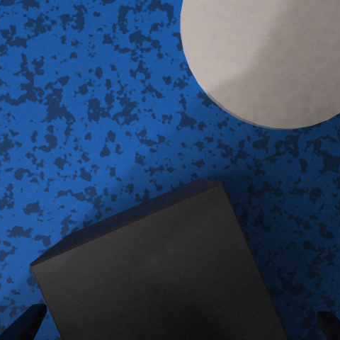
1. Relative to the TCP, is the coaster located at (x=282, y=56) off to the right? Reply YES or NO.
YES
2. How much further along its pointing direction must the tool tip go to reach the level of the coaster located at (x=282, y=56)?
65 millimeters from the fingertips.
